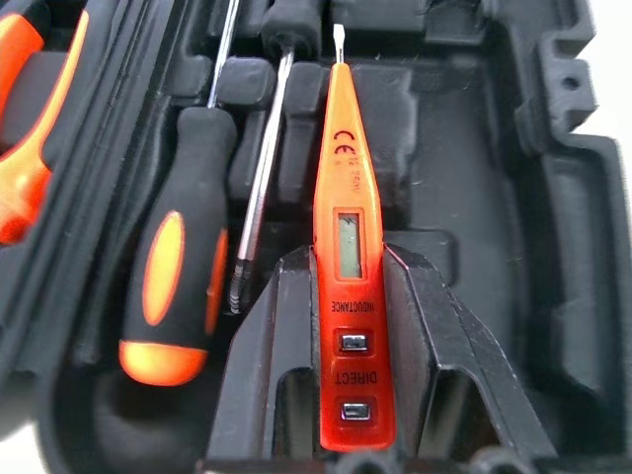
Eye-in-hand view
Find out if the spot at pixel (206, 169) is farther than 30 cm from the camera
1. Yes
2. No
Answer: 2
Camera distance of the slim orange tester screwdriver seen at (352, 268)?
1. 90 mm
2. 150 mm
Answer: 1
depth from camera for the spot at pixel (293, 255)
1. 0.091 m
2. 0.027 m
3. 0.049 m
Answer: 1
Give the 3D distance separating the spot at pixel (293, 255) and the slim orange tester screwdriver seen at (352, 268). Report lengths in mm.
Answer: 14 mm
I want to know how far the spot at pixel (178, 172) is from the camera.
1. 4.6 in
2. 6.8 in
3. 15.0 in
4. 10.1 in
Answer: 1
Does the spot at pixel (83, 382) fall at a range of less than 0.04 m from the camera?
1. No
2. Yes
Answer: 1
